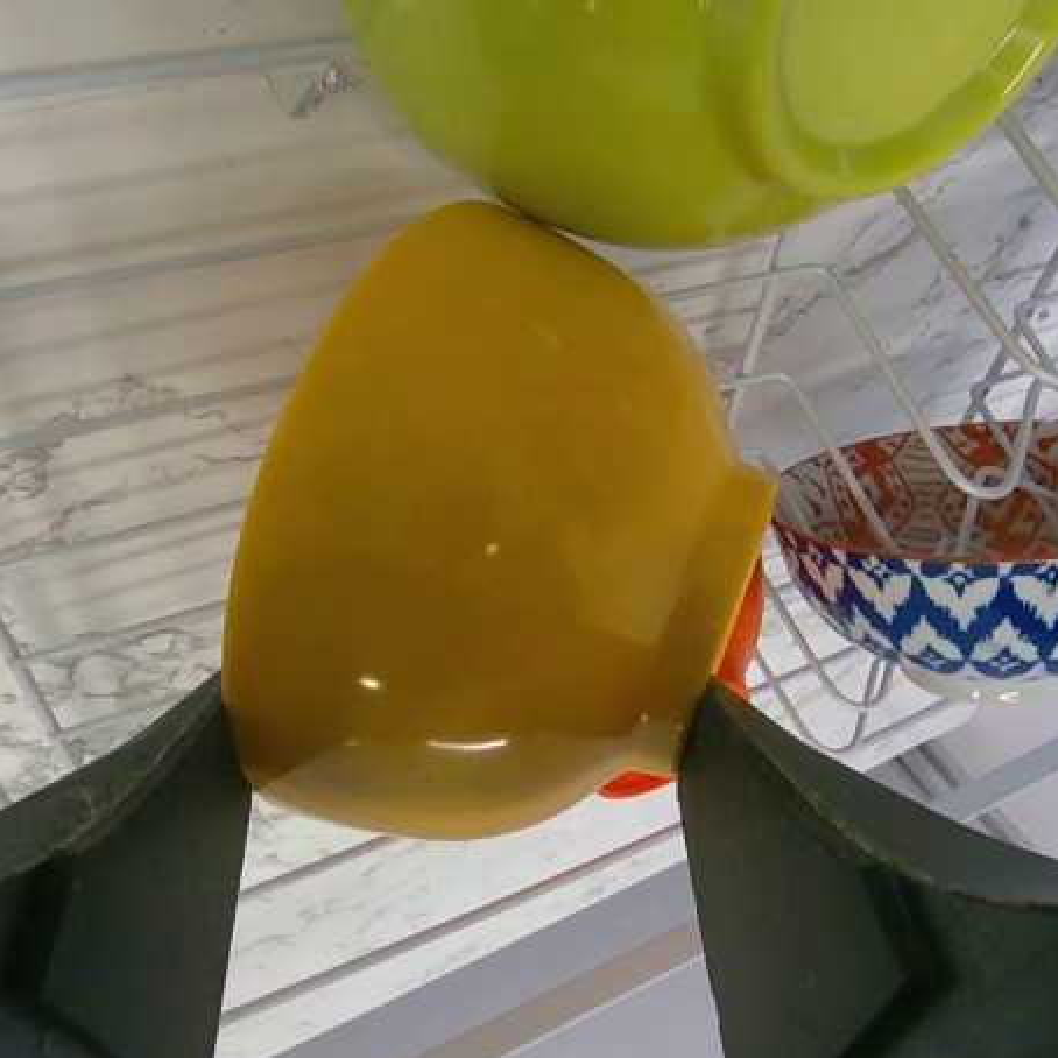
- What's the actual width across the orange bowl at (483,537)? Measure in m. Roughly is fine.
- Somewhere near 0.07 m.
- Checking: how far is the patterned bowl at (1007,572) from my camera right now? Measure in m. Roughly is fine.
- Roughly 0.20 m from the viewpoint.
